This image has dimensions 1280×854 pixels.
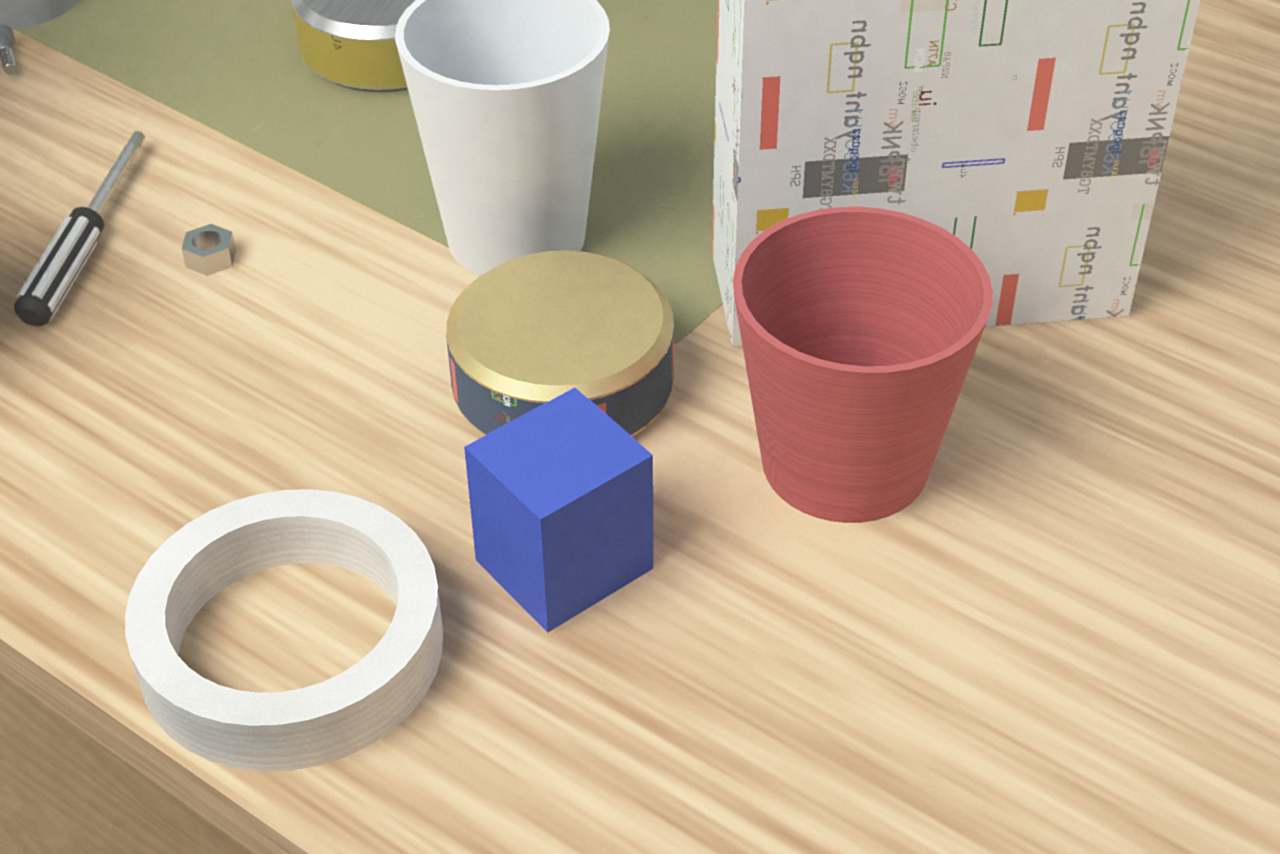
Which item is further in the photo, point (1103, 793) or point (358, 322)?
point (358, 322)

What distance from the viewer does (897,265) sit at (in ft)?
2.21

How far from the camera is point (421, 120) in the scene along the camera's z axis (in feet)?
2.39

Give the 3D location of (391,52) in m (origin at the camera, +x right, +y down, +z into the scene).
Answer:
(-0.112, -0.169, 0.852)

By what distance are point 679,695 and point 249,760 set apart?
0.456 feet

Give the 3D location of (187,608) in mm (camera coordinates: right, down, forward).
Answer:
(-153, 61, 639)

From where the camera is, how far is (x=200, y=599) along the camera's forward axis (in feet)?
2.12

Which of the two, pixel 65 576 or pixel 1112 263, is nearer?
pixel 65 576

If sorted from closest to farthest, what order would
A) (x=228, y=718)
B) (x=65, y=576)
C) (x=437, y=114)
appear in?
1. (x=228, y=718)
2. (x=65, y=576)
3. (x=437, y=114)

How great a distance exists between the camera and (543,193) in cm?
73.9

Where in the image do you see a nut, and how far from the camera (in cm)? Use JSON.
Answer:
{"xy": [208, 249], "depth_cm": 77.3}

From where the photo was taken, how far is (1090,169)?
0.70m

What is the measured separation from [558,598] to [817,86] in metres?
0.20

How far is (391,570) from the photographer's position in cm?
63.5

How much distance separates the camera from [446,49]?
2.484ft

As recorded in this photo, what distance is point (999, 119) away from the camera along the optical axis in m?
0.68

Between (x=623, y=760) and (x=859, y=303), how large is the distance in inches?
7.63

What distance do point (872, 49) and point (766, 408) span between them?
0.13 meters
